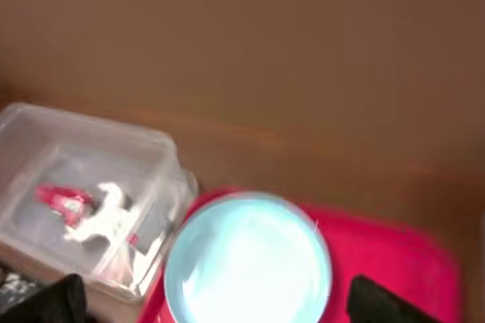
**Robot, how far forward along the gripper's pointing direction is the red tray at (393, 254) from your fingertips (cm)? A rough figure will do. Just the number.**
21

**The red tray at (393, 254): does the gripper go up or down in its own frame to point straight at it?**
down

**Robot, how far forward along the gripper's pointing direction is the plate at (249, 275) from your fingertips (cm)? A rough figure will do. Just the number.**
21

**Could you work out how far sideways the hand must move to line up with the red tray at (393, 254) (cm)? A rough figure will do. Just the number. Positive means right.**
19

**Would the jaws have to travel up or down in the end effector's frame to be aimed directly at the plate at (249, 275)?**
down

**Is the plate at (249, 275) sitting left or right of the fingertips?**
right

